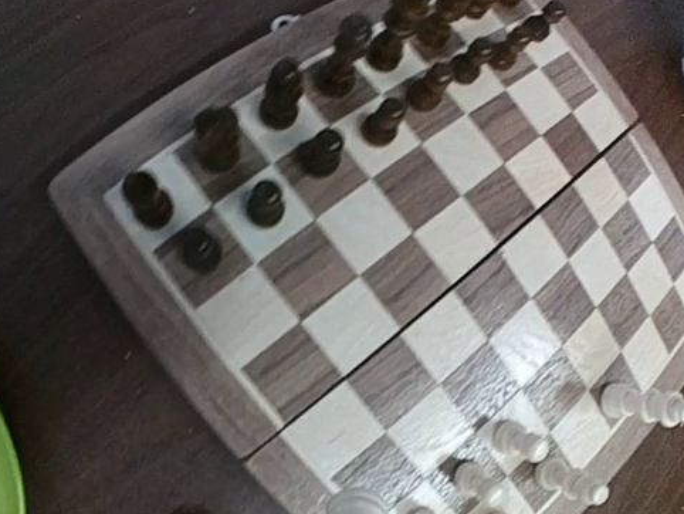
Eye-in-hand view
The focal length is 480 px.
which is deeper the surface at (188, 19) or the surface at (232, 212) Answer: Probably the surface at (188, 19).
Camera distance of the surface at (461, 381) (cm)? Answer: 20.0 cm.
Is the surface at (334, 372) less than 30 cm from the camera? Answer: Yes.
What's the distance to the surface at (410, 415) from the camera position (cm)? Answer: 19.3 cm or so.
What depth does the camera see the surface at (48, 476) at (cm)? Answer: Roughly 18.0 cm.
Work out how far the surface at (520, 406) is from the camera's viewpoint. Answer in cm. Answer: That's 20.4 cm.
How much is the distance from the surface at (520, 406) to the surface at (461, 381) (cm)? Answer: That's roughly 3.4 cm.
